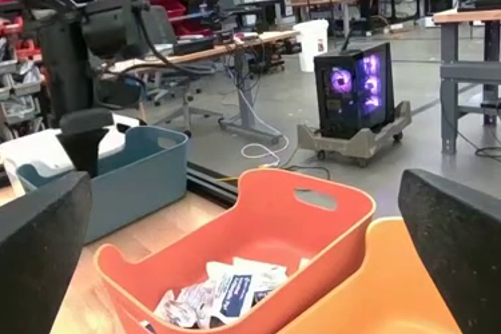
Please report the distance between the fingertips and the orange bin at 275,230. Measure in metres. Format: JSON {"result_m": 0.352}
